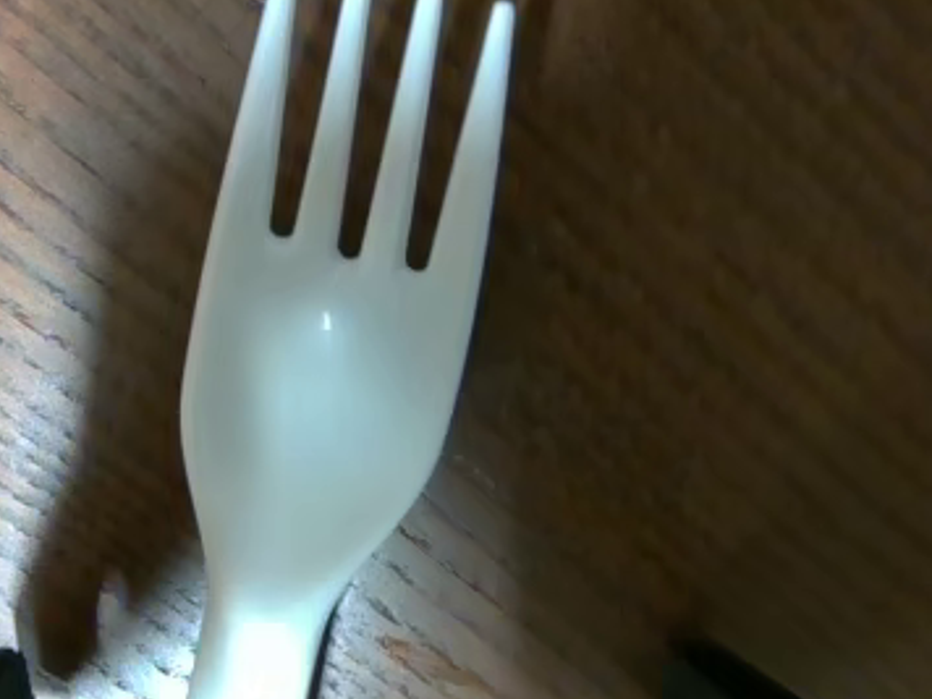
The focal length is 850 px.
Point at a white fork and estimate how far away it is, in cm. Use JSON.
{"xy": [331, 333], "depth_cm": 8.0}
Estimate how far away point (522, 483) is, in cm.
8.9
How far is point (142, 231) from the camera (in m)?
0.082
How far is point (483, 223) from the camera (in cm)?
7.7
